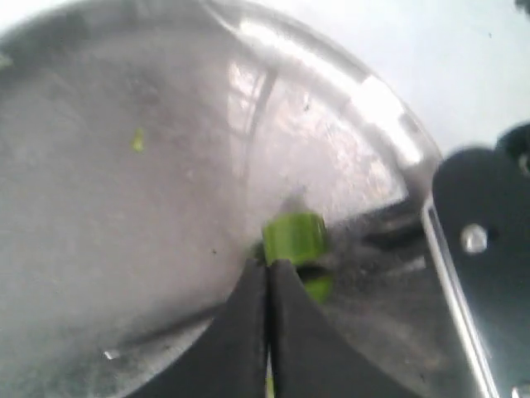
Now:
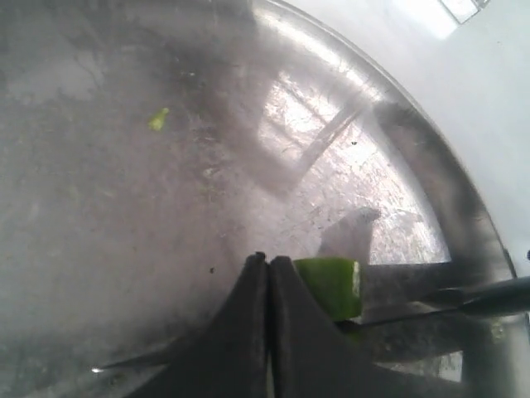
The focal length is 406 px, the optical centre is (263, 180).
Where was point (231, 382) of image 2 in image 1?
on the gripper
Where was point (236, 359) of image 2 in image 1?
on the gripper
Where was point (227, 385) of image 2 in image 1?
on the gripper
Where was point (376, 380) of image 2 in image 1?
on the gripper
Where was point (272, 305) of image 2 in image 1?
on the gripper
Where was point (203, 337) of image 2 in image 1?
on the gripper
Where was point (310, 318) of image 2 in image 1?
on the gripper
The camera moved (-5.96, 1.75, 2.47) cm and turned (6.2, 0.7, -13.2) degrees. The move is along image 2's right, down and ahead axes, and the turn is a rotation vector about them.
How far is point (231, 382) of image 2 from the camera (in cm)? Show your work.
Match in image 1: it moves with the camera, so can't triangulate
Estimated depth ≈ 6.2 cm
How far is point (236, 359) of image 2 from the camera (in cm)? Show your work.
Match in image 1: it moves with the camera, so can't triangulate
Estimated depth ≈ 6.9 cm
